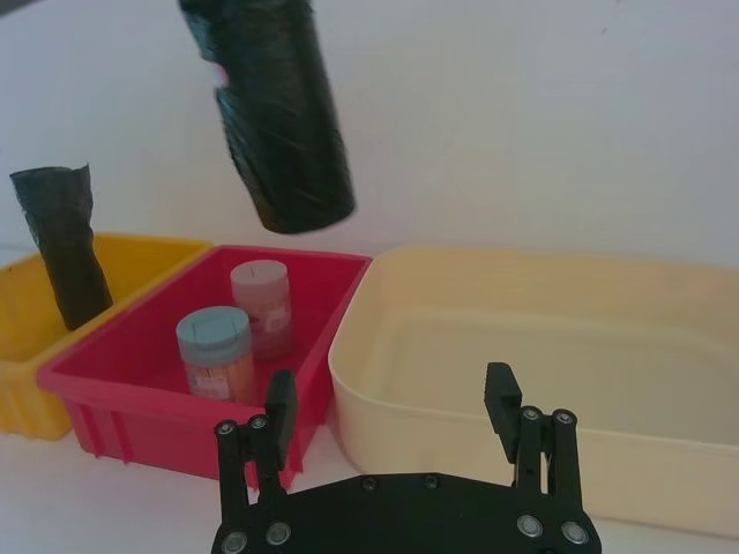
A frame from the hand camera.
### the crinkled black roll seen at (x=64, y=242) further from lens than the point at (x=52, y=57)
No.

